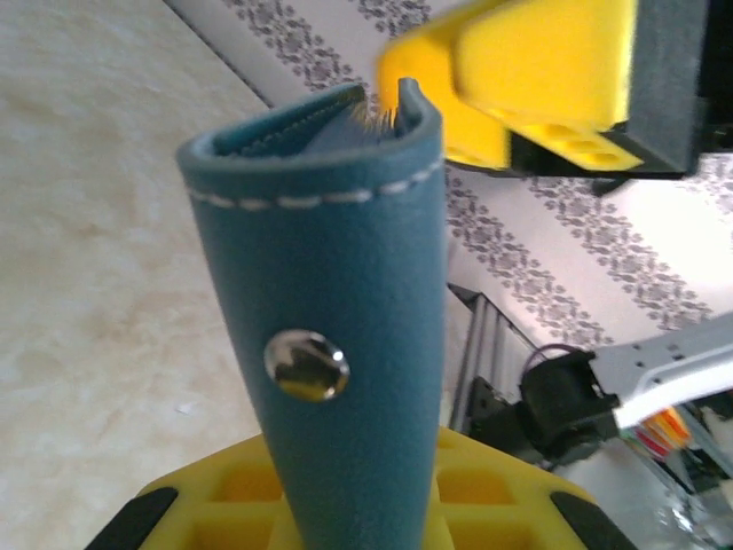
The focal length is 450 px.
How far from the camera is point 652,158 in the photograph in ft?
0.37

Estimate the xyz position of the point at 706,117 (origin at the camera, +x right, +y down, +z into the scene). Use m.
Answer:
(0.105, -0.049, 0.135)

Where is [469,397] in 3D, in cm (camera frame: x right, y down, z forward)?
(13.1, 14.1, 53.7)

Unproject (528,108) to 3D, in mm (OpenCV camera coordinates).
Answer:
(38, -38, 101)

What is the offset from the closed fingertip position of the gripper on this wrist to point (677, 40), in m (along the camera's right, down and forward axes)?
(0.073, -0.090, 0.010)

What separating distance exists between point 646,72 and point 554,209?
61.1cm

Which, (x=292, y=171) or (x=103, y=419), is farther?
(x=103, y=419)

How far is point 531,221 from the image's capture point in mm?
683

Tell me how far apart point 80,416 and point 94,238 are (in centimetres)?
13.8

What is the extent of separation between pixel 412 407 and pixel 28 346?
0.29m

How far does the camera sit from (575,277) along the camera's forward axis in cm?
69.8

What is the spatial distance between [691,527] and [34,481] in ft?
2.92

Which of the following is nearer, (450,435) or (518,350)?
(450,435)

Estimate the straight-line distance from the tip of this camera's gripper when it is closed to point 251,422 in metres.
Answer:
0.26

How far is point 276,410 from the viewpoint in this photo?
0.05 metres

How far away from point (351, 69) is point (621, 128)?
64.2 cm

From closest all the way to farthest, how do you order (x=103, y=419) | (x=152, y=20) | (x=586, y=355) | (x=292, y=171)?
(x=292, y=171), (x=103, y=419), (x=586, y=355), (x=152, y=20)

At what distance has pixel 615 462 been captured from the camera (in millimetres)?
703

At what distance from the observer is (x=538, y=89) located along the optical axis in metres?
0.10

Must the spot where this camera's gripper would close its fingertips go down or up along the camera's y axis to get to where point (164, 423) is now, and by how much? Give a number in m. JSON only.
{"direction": "down", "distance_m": 0.058}

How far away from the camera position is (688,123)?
0.12m

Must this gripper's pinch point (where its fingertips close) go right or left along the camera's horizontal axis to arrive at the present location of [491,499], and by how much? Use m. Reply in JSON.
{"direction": "right", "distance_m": 0.020}

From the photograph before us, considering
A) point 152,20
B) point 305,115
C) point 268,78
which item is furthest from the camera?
point 268,78

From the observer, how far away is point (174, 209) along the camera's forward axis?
408 mm

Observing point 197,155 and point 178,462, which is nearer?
point 197,155

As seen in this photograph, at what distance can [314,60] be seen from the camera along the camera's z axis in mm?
684

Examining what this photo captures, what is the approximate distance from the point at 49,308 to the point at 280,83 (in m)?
0.55
